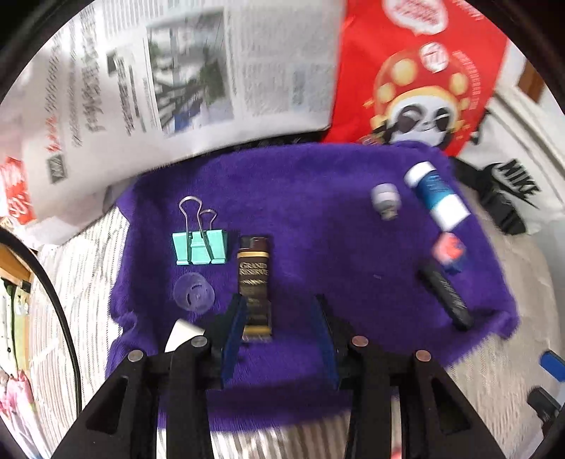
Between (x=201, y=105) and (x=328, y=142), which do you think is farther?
(x=328, y=142)

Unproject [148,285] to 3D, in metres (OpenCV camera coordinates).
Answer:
(-0.103, 0.031, 0.148)

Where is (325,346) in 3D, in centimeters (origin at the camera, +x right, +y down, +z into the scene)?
(2.0, 4.3, 8.4)

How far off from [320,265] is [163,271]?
12.8cm

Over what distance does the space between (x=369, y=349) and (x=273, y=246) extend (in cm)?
11.8

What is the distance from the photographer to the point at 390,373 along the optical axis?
0.202 feet

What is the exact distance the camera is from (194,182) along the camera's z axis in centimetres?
18.4

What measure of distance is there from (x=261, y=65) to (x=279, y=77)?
0.78 inches

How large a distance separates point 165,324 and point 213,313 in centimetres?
4.1

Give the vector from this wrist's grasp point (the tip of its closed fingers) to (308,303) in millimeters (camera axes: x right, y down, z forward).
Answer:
(22, 8, 24)

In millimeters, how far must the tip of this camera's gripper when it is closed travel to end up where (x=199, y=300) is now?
64

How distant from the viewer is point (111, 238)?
18.5cm

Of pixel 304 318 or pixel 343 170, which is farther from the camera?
pixel 343 170

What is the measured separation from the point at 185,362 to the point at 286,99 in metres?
0.204

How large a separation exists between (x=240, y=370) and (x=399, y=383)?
0.349 feet

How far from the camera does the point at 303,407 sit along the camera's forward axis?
0.113 m

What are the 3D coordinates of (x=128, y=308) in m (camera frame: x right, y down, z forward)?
(-0.112, 0.047, 0.127)

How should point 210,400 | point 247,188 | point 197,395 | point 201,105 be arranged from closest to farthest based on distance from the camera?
point 197,395 < point 210,400 < point 201,105 < point 247,188

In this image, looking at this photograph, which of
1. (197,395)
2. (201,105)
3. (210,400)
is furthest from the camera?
(201,105)

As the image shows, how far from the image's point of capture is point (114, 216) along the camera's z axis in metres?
0.197

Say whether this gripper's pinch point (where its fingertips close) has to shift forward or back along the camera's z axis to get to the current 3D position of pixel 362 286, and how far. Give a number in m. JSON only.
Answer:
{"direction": "forward", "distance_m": 0.029}

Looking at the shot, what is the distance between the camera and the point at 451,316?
0.136 m

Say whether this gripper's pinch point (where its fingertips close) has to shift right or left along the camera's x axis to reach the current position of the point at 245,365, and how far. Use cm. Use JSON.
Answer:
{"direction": "left", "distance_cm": 2.3}

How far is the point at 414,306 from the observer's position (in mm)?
150

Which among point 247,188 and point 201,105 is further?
point 247,188

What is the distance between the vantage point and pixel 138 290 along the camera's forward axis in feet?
0.458

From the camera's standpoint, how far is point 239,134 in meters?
0.178
